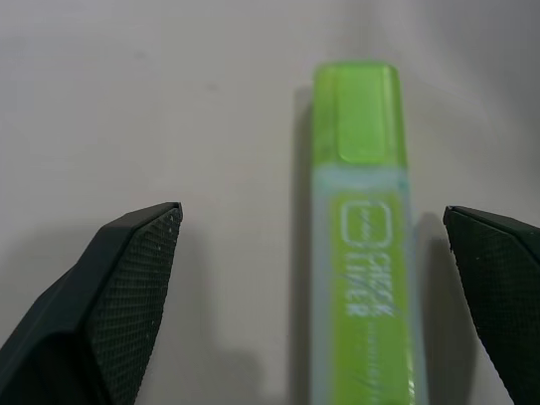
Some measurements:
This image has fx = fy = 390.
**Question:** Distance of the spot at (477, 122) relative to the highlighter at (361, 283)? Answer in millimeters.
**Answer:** 67 mm

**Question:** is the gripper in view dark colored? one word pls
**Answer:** Yes

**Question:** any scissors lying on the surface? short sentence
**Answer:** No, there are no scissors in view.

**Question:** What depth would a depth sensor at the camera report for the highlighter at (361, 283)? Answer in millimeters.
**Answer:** 77 mm

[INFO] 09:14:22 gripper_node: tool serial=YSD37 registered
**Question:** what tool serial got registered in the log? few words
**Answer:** Serial YSD37

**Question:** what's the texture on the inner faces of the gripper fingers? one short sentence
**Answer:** They have a fine, mesh-like textured surface.

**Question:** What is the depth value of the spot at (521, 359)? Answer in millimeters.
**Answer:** 69 mm

